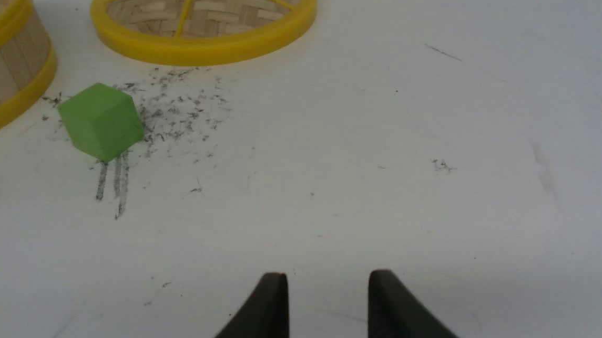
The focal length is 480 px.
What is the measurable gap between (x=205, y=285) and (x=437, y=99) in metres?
0.224

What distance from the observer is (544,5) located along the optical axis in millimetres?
481

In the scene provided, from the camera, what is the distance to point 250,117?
0.353 meters

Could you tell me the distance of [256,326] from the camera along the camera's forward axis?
3.42 inches

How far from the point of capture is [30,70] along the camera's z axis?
1.212 feet

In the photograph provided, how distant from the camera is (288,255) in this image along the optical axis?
25.7 cm

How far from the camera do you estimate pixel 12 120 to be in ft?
1.176

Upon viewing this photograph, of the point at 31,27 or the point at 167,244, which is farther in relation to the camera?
the point at 31,27

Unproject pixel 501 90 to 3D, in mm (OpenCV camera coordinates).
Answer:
(156, -61, 372)

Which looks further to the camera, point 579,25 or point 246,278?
point 579,25

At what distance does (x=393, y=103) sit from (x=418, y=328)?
0.292 metres

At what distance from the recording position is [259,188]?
11.71 inches

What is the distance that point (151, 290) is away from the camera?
24.3 cm

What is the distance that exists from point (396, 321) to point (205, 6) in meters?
0.398

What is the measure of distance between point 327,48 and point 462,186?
195 mm

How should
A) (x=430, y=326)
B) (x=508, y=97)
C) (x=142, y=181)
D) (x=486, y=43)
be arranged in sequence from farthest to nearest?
(x=486, y=43), (x=508, y=97), (x=142, y=181), (x=430, y=326)

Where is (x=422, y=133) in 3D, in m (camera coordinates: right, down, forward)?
(0.085, -0.025, 0.334)

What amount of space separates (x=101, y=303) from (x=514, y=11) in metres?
0.446

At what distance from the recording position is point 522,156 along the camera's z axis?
0.313m

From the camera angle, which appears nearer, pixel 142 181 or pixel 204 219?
pixel 204 219

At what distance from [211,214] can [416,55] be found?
0.776 ft

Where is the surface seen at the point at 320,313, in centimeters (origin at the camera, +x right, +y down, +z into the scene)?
(1.0, 7.1, 23.0)

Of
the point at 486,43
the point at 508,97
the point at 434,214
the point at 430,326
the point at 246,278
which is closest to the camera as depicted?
the point at 430,326
